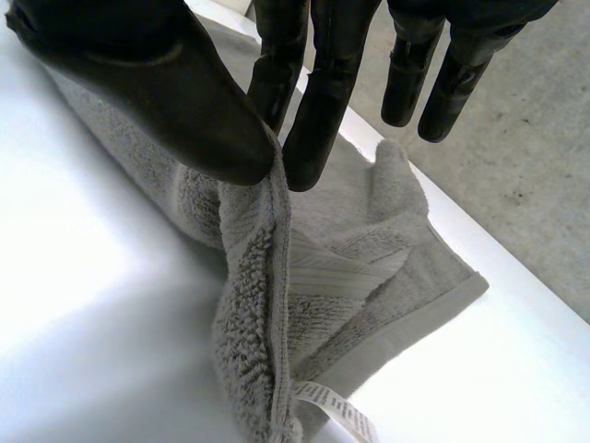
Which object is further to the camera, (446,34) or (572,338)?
(446,34)

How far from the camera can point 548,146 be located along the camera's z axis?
55.6cm

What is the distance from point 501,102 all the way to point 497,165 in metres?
0.10

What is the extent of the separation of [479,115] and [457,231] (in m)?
0.21

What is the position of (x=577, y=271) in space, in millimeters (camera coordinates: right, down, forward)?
(433, 81, 545)

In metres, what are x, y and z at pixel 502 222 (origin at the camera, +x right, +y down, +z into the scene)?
(0.354, 0.007, 0.605)

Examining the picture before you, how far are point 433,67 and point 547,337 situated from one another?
1.568 ft

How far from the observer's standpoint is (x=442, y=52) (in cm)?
64.9

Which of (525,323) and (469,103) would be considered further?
(469,103)

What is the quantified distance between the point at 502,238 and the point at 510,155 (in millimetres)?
138

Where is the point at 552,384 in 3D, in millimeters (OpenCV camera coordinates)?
(296, 188, 408)

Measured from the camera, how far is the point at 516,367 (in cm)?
40.1

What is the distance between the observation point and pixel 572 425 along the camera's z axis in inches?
14.83

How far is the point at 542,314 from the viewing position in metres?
0.49

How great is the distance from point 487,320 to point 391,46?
1.762ft

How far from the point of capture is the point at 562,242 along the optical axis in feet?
1.82

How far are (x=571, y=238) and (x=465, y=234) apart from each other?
15.8 cm

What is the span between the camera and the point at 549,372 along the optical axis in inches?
16.52

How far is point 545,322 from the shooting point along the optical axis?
484mm

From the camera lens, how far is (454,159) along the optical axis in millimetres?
647

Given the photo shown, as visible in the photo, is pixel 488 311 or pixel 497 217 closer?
pixel 488 311
